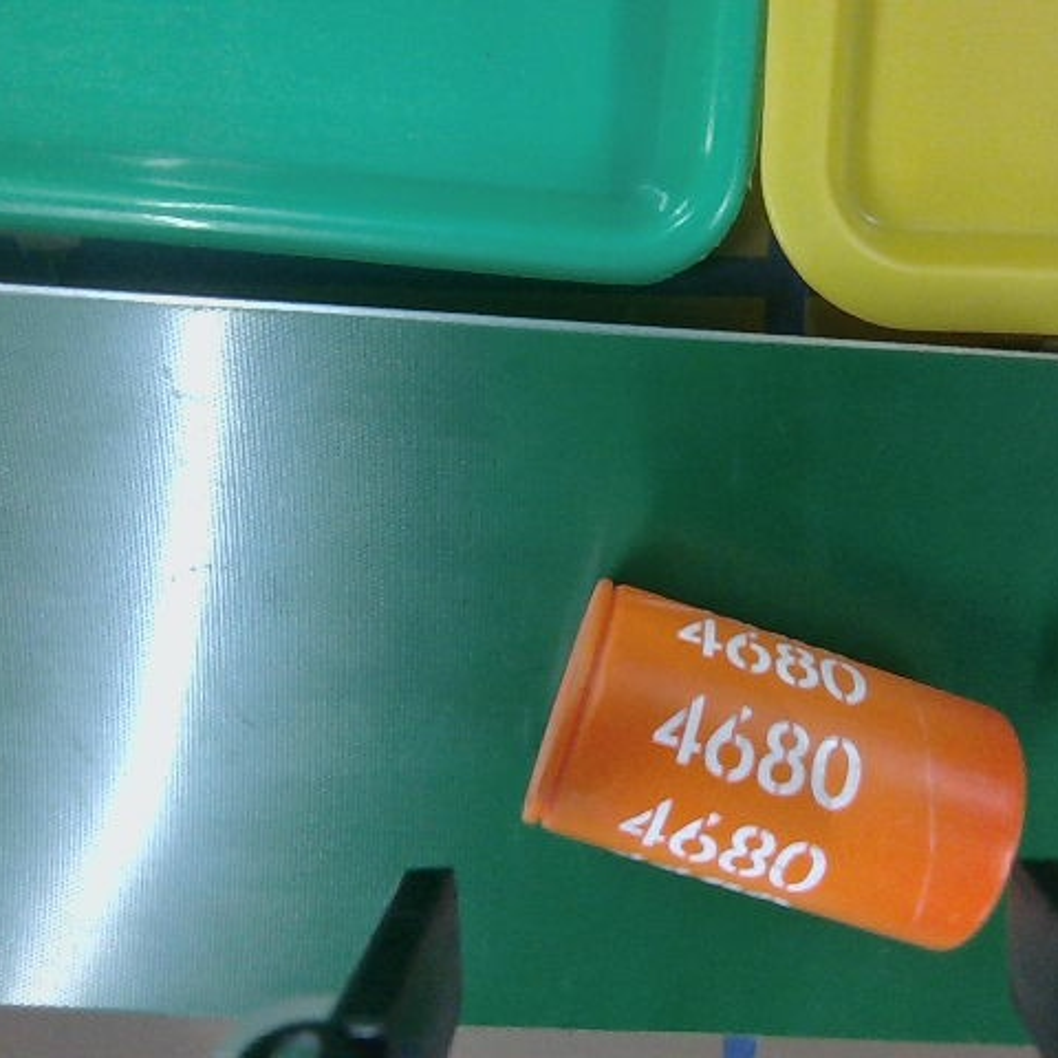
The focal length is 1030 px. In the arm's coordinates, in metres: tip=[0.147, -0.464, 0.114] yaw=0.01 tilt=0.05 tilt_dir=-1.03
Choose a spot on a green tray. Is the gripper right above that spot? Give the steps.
Green tray: at (523, 137)
Going straight down, the gripper lands at: (720, 858)
Error right in the image ≈ -0.037 m
Error up in the image ≈ 0.137 m
Image right, in the arm's axes = (cos(yaw), sin(yaw)) = (cos(0.01), sin(0.01)) = (1.000, 0.010)
Image up, in the arm's axes = (-sin(yaw), cos(yaw)) = (-0.010, 1.000)
Move = error right × image right + error up × image up = -0.037 × (1.000, 0.010) + 0.137 × (-0.010, 1.000) = (-0.038, 0.137) m
New position = tip + move = (0.147, -0.464) + (-0.038, 0.137) = (0.109, -0.327) m
Distance to move = √((-0.038)² + 0.137²) = 0.142 m
Lined up (within 0.02 m)? 0.142 ≥ 0.02, so no
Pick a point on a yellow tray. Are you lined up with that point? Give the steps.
Yellow tray: at (1017, 166)
Going straight down, the gripper lands at: (720, 858)
Error right in the image ≈ 0.082 m
Error up in the image ≈ 0.129 m
Image right, in the arm's axes = (cos(yaw), sin(yaw)) = (cos(0.01), sin(0.01)) = (1.000, 0.010)
Image up, in the arm's axes = (-sin(yaw), cos(yaw)) = (-0.010, 1.000)
Move = error right × image right + error up × image up = 0.082 × (1.000, 0.010) + 0.129 × (-0.010, 1.000) = (0.081, 0.130) m
New position = tip + move = (0.147, -0.464) + (0.081, 0.130) = (0.228, -0.334) m
Distance to move = √(0.081² + 0.130²) = 0.153 m
Lined up (within 0.02 m)? 0.153 ≥ 0.02, so no
